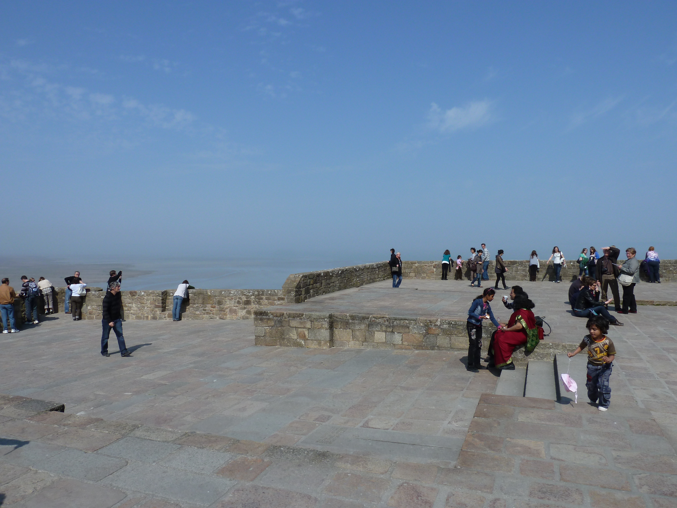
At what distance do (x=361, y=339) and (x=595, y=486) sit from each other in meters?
6.37

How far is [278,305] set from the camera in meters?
13.5

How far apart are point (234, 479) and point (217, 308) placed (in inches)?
478

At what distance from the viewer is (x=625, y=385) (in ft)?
18.1

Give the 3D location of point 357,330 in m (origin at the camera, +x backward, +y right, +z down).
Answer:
(-9.47, 0.40, 1.59)

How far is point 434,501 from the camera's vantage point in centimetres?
305

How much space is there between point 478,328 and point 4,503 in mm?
6206

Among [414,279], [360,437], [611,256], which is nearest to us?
[360,437]

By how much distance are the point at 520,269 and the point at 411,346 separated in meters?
13.5

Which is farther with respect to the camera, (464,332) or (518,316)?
(464,332)

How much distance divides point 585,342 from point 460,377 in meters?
2.38

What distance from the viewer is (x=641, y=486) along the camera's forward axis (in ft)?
10.6

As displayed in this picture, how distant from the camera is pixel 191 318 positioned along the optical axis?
15.4 metres

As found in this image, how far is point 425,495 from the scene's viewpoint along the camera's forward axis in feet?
10.2

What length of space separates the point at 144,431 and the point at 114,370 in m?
4.73

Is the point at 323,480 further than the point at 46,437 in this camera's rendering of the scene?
No

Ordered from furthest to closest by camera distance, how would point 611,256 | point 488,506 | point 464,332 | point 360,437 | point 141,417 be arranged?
point 611,256
point 464,332
point 141,417
point 360,437
point 488,506

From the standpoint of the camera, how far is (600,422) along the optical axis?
14.5ft

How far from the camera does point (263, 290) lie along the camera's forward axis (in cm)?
1472

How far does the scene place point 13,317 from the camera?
45.5 ft

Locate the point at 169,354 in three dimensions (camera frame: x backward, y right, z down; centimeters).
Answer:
(-977, -363, 216)

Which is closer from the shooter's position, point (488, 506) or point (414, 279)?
point (488, 506)

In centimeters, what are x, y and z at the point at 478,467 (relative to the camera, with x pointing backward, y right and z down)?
(-356, 110, 167)
